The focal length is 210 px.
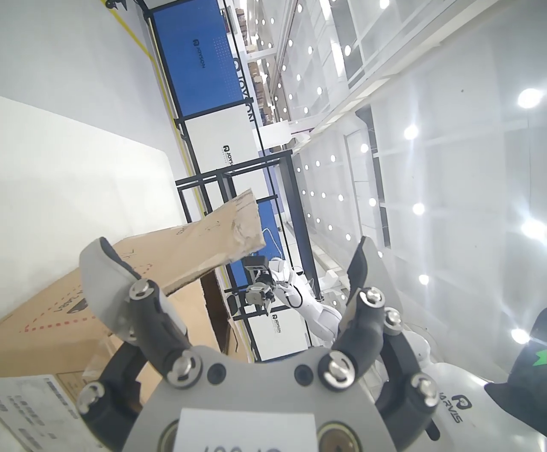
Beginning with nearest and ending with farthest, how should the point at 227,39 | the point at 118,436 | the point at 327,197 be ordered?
the point at 118,436 → the point at 227,39 → the point at 327,197

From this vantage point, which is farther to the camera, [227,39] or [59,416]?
[227,39]

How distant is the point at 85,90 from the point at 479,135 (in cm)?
501.1

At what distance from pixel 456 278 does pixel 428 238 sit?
895 millimetres

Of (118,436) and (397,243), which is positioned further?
(397,243)

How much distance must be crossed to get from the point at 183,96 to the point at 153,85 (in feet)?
1.561

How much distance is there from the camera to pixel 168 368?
63mm

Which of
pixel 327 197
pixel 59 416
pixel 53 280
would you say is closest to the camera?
pixel 59 416

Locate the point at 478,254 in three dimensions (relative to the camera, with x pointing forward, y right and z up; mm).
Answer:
(3355, 3832, -425)

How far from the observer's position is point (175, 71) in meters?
2.710

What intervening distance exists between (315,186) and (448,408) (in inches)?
264.40

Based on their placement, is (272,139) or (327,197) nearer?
(272,139)

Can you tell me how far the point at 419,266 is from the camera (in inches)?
170.04

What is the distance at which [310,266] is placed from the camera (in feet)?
3.638

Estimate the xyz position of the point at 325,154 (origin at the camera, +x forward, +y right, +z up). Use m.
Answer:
(5.972, 1.882, 2.202)

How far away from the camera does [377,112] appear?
4.370 metres

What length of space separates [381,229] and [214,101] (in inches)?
178.39

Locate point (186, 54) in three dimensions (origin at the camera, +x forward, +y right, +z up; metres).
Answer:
(2.662, -1.020, 2.391)

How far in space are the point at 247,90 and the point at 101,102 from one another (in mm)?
1989

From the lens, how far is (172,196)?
2.289ft

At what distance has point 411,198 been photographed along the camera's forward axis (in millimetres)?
4160

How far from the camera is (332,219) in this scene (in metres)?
6.422

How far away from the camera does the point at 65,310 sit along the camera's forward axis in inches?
6.72
